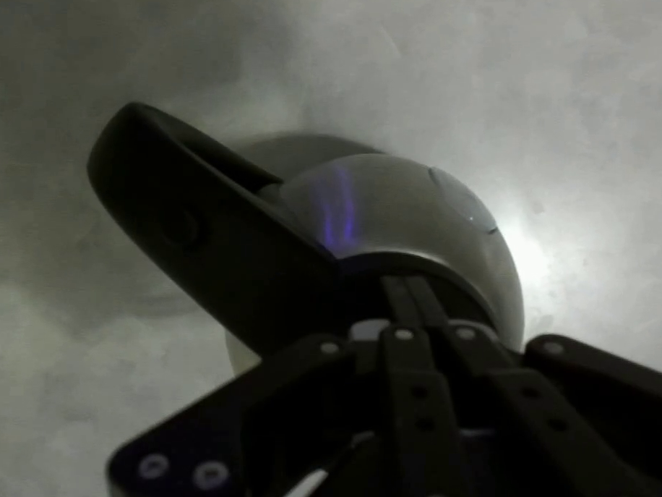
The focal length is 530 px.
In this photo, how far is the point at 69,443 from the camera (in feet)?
1.428

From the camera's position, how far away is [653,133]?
1.219ft

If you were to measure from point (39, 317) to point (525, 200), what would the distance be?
387 mm

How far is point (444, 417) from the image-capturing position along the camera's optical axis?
91mm

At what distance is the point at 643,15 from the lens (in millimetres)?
360

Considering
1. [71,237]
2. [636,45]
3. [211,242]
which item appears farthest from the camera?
[71,237]

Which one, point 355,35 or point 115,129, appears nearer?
point 115,129

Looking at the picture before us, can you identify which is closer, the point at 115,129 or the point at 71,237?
the point at 115,129

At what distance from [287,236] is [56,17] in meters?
0.332

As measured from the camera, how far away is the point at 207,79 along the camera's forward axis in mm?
384

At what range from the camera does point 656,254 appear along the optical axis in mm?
385

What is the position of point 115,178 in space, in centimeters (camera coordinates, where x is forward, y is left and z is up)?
(18.4, 7.6, 2.5)

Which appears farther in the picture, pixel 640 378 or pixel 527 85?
pixel 527 85

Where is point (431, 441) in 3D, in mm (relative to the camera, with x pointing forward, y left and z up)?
(84, -16, -30)

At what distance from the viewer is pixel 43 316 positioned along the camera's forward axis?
42.0 centimetres

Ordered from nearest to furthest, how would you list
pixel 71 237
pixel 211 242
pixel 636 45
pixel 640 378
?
1. pixel 640 378
2. pixel 211 242
3. pixel 636 45
4. pixel 71 237

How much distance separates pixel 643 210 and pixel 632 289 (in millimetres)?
57

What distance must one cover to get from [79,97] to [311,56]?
17.8 cm

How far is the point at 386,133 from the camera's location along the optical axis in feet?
1.252

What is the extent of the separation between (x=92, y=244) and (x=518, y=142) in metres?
0.328

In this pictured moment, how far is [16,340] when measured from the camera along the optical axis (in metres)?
0.425

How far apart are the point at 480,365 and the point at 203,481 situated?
6.1 centimetres

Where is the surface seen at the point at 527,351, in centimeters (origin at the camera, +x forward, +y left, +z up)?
(12.5, -4.6, -2.4)
